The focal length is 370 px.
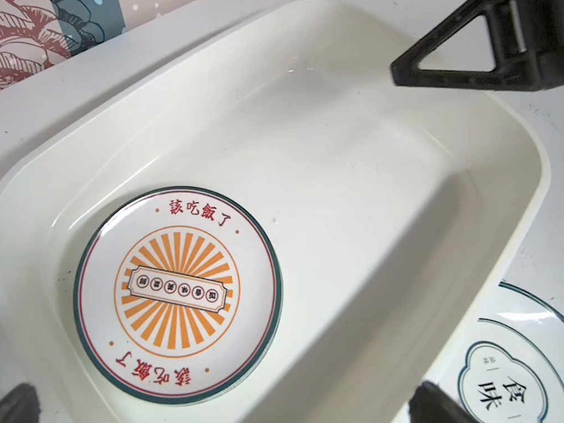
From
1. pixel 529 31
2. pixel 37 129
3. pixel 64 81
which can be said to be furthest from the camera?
pixel 64 81

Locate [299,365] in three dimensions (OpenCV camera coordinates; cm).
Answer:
(1.2, 12.5, 34.6)

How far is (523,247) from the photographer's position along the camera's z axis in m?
0.454

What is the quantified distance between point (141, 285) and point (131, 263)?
22 millimetres

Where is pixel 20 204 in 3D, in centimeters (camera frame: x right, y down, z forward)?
(-22.0, -0.5, 28.6)

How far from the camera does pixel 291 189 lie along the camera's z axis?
42.3 centimetres

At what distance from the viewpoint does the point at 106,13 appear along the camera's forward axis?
1.535ft

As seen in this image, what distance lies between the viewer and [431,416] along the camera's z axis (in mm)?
96

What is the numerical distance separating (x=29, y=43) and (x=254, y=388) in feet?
1.485

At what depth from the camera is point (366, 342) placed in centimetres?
36.8

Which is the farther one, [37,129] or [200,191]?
[37,129]

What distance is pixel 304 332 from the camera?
0.360m

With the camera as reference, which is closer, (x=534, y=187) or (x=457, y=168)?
(x=534, y=187)

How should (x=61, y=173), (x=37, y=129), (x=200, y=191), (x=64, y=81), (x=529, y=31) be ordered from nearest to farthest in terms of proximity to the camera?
1. (x=529, y=31)
2. (x=61, y=173)
3. (x=200, y=191)
4. (x=37, y=129)
5. (x=64, y=81)

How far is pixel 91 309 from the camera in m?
0.305

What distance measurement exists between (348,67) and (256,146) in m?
0.164

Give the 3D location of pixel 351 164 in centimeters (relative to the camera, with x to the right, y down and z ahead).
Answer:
(7.8, -5.3, 45.5)

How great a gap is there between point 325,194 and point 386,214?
68 millimetres

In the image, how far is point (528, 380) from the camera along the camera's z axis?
0.384 meters

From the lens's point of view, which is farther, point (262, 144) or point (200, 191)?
point (262, 144)

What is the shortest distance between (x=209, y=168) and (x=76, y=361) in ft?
0.716

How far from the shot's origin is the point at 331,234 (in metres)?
0.410

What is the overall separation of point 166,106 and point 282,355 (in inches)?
10.05
